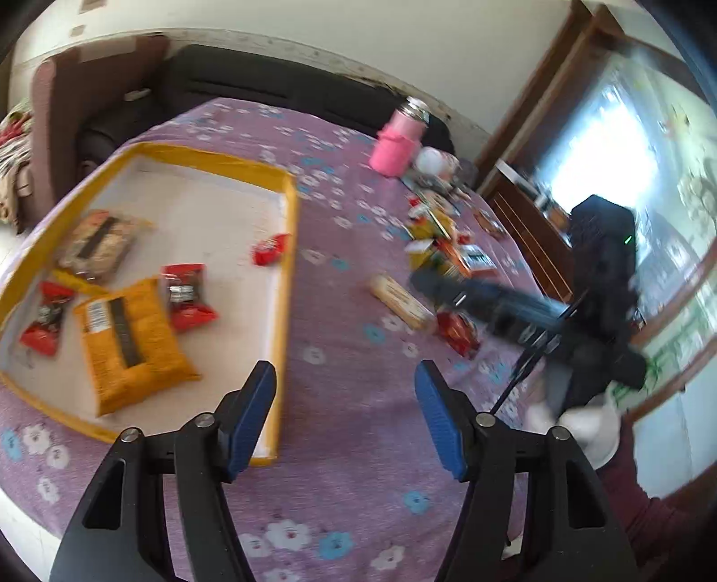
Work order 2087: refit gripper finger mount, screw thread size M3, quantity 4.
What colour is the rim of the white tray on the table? The rim of the tray is yellow.
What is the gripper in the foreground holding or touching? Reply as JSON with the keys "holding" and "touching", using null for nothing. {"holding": null, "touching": null}
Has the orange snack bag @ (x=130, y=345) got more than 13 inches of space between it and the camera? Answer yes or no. No.
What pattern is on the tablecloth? White and blue flowers
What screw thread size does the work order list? M3
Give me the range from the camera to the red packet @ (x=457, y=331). 11.4 inches.
